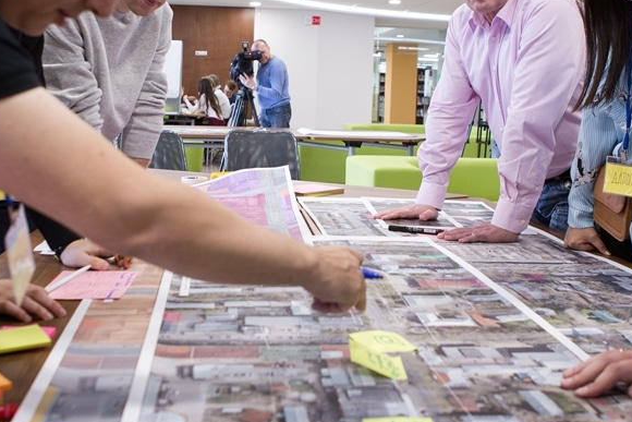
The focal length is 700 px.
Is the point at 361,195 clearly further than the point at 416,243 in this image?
Yes

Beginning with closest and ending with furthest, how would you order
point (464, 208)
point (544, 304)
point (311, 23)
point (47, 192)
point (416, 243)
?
point (47, 192) < point (544, 304) < point (416, 243) < point (464, 208) < point (311, 23)

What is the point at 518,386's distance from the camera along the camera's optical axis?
814mm

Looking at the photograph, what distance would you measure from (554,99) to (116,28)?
3.89ft

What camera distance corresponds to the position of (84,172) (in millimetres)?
618

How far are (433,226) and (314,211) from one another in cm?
33

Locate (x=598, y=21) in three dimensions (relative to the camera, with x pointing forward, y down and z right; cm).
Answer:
(160, -44, 66)

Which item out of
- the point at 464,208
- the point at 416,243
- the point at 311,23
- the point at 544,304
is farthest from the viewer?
the point at 311,23

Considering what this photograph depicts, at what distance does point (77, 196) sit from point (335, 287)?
0.35 m

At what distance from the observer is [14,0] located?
0.74 m

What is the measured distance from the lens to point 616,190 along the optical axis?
5.05 ft

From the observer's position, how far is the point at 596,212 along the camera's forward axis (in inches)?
64.1

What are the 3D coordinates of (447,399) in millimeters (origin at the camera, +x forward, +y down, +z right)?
(774, 203, 142)

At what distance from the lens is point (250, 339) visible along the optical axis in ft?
3.07

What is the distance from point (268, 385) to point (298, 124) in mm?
13933

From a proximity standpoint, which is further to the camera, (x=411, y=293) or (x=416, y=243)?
(x=416, y=243)

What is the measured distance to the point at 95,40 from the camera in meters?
1.70

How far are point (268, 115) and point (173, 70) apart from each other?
6.31 feet

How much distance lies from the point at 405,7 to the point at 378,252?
38.4 ft

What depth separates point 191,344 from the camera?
35.8 inches

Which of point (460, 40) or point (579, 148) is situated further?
point (460, 40)

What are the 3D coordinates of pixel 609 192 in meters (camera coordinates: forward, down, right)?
(1.56, -0.04, 0.66)

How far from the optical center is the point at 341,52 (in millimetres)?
14070
